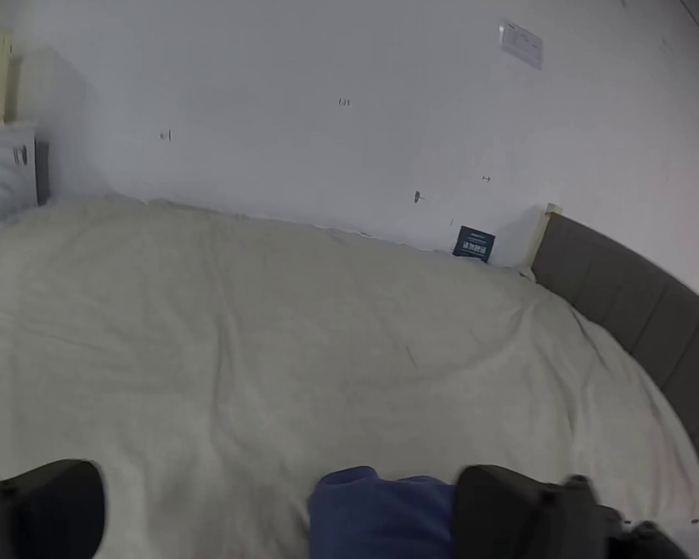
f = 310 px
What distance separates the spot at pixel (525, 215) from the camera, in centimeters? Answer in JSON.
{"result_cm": 126.3}
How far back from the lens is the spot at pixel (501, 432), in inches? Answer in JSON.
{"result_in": 14.5}
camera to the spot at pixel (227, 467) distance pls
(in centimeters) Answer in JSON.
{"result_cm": 22.7}
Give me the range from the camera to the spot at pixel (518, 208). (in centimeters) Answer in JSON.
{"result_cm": 124.7}
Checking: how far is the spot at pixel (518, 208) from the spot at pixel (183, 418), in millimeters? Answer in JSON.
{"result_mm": 1417}
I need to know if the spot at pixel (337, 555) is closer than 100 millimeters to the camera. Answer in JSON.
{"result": false}
